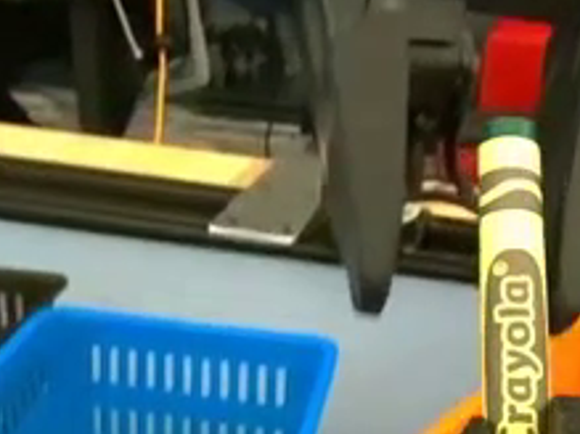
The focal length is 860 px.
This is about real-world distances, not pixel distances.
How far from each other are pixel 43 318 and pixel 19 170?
270 mm

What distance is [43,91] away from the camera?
99.44 inches

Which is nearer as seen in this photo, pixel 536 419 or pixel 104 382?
pixel 536 419

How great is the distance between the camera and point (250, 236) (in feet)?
1.57

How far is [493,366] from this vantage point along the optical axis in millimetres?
100

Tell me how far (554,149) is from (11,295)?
0.28 metres

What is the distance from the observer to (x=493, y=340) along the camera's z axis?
0.334 ft

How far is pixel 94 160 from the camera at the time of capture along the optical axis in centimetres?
62.9

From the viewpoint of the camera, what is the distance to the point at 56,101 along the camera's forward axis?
2537 mm

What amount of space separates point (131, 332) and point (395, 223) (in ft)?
0.73

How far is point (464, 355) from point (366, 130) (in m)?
0.29

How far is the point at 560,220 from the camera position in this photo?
0.12 m

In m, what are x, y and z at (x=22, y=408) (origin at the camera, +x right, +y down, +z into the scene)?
(-0.092, 0.067, 0.307)

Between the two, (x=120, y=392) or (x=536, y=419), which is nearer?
(x=536, y=419)

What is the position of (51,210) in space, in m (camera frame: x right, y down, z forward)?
(-0.134, -0.002, 0.513)

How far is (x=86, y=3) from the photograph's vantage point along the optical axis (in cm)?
200.2

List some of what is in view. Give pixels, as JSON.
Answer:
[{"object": "blue mesh rectangular tray", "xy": [123, 400]}]
